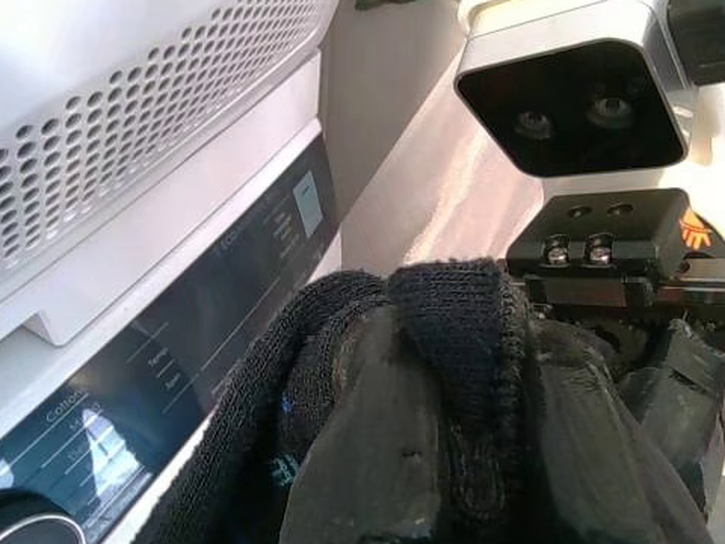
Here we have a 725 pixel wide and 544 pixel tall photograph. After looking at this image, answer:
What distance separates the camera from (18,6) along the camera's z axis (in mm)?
137

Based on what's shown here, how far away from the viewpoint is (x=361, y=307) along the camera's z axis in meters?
0.099

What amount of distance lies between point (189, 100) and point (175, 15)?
42 mm

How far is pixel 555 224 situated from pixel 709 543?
0.300 ft

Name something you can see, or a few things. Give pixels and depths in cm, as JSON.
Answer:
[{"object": "dark control panel", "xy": [147, 389], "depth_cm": 29.3}]

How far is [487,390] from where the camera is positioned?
7.3 centimetres

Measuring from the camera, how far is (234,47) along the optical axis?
23.0 cm

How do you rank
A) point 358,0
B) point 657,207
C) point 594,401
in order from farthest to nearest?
point 358,0
point 657,207
point 594,401

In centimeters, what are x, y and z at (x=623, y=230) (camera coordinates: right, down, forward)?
(5.6, -0.9, 12.7)

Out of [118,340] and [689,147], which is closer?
[689,147]

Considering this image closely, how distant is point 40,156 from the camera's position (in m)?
0.172

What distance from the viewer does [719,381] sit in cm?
11.6

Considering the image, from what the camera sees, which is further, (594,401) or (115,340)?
(115,340)

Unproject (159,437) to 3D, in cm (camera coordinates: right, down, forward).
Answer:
(-10.0, 8.1, 30.7)

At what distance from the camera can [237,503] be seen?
3.83 inches

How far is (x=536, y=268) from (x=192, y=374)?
231 millimetres

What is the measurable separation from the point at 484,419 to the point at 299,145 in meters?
0.299

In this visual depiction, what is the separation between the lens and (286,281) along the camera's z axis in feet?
1.264
